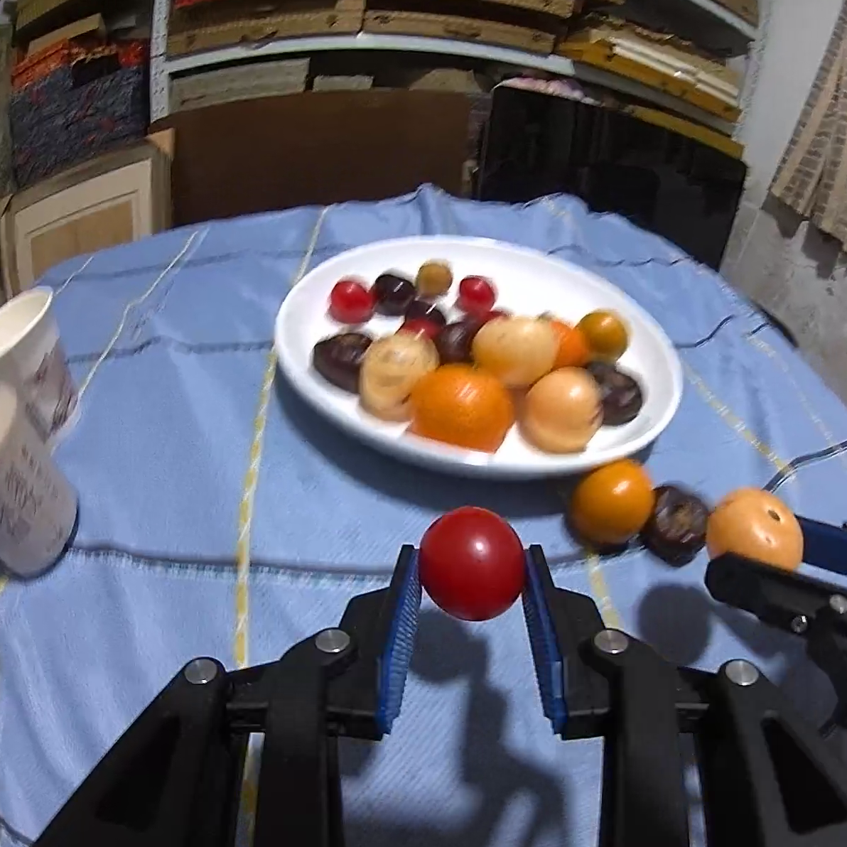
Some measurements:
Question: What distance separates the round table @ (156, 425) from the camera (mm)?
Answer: 208 millimeters

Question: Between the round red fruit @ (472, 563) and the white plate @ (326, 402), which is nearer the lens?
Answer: The round red fruit

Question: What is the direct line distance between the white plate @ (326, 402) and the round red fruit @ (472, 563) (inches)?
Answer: 4.6 inches

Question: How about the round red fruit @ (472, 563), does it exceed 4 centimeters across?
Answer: No

